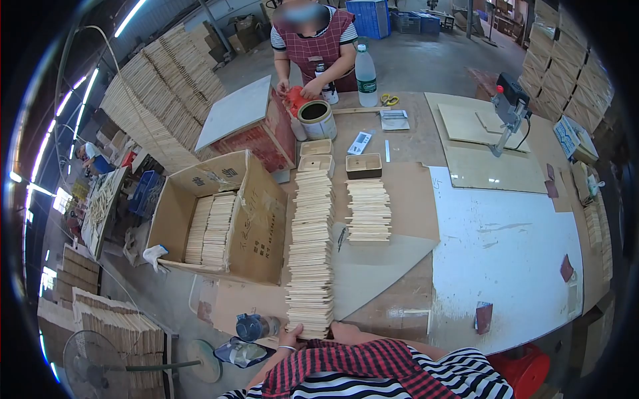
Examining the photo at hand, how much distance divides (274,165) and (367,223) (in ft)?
1.450

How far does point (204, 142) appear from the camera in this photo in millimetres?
586

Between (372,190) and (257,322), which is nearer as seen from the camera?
(257,322)

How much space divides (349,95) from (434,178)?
1.996 feet

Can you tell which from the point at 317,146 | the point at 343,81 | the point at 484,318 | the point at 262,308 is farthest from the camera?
the point at 343,81

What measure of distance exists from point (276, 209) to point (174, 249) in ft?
1.543

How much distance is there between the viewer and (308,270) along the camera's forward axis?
1.917 ft

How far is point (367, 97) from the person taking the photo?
2.860ft

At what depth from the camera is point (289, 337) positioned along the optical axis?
1.536ft

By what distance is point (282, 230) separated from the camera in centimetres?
70.2

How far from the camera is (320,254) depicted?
23.39 inches

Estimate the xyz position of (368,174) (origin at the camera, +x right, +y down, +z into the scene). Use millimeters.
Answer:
(160, -135, 725)

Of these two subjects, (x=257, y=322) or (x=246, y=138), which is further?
(x=246, y=138)

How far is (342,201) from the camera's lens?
71.9cm

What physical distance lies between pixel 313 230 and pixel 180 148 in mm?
1405

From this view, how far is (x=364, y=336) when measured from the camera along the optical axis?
0.428 meters

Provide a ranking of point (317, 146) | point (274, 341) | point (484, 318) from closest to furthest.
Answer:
1. point (484, 318)
2. point (274, 341)
3. point (317, 146)

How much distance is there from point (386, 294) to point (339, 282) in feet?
0.500

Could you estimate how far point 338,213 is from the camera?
707 millimetres

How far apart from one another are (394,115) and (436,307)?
2.605ft

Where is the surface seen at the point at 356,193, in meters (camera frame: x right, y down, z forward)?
(0.101, -0.057, 0.644)

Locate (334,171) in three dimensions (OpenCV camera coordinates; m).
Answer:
(0.037, -0.151, 0.778)

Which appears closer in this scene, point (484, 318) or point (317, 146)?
point (484, 318)
